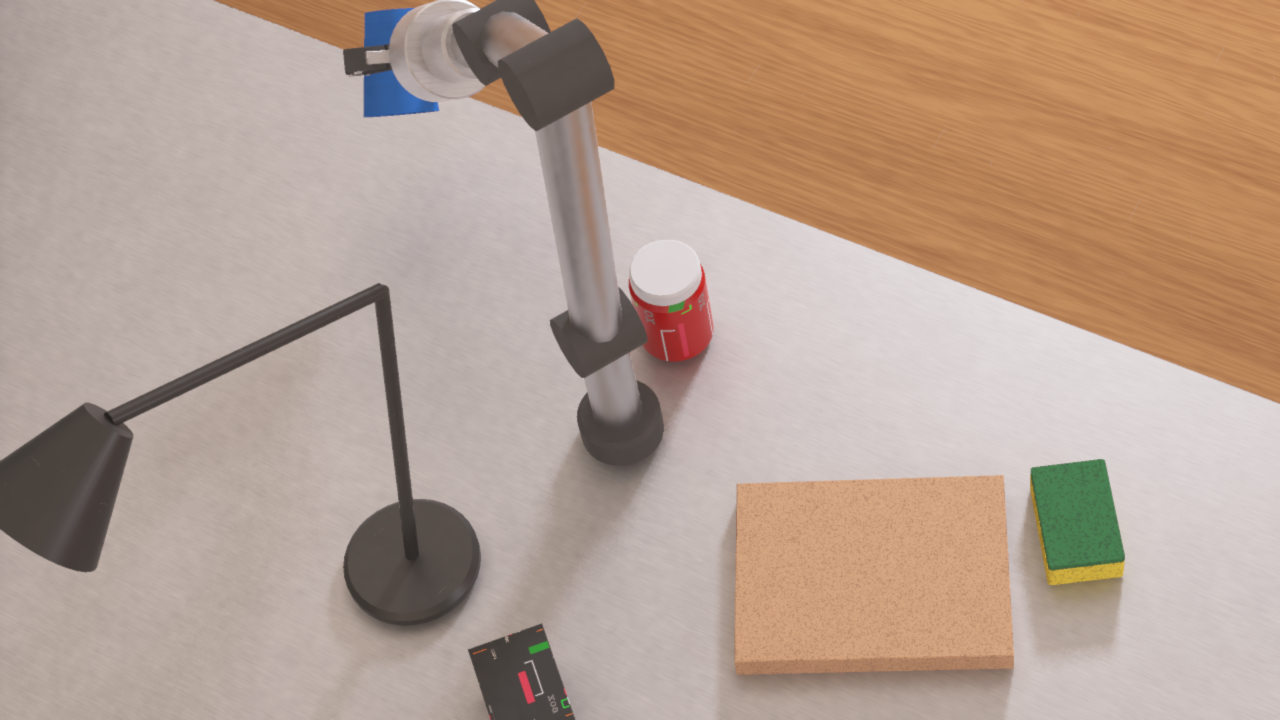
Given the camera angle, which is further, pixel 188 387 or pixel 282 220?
pixel 282 220

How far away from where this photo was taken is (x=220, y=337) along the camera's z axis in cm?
219.8

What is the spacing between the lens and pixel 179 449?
2.14m

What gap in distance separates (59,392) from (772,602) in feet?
2.29

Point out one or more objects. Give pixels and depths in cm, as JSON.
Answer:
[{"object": "sponge", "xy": [1077, 522], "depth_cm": 195.2}]

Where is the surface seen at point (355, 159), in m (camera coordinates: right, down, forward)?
(-0.271, -0.191, 2.293)

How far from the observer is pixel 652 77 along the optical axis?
3.19m

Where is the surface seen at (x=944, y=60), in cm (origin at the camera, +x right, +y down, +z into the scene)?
(39.8, -39.2, 314.5)

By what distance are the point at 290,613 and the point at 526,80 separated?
2.057 feet

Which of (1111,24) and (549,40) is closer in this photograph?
(549,40)

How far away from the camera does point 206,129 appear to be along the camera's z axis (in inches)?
91.96

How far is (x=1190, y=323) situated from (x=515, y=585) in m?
1.17

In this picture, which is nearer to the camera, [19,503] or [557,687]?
[19,503]

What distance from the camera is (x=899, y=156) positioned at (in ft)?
10.07

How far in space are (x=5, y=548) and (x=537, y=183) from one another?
1.917 feet

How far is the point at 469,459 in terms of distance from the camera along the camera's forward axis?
2.09 meters

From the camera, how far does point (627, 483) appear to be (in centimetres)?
206.1

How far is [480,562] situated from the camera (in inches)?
79.91
